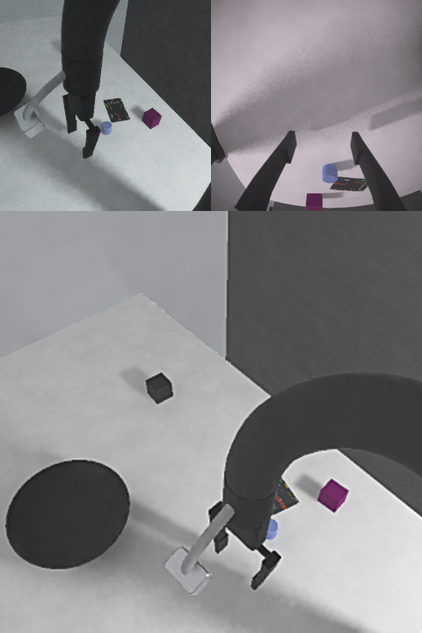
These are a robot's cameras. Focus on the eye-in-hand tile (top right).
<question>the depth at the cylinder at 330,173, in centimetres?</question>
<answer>Roughly 16.0 cm</answer>
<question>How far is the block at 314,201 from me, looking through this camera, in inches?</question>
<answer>Roughly 7.9 in</answer>
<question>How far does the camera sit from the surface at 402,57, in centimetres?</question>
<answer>Roughly 11.4 cm</answer>
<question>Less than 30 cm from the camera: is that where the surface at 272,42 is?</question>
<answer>Yes</answer>
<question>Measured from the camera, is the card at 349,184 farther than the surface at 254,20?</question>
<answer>Yes</answer>
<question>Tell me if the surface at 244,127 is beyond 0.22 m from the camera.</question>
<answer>No</answer>
